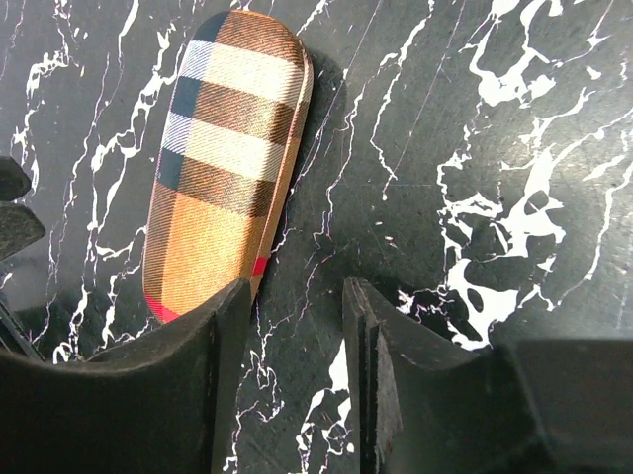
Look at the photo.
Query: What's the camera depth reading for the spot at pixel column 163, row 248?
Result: 18.5 cm
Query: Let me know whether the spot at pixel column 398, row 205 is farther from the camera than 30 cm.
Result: no
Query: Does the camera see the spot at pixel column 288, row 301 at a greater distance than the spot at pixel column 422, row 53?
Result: yes
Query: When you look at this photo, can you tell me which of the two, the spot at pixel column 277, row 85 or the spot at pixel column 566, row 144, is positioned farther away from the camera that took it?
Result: the spot at pixel column 277, row 85
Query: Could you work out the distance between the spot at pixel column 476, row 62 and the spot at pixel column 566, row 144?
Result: 4.5 cm
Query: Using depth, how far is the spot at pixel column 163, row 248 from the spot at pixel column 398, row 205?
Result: 11.1 cm
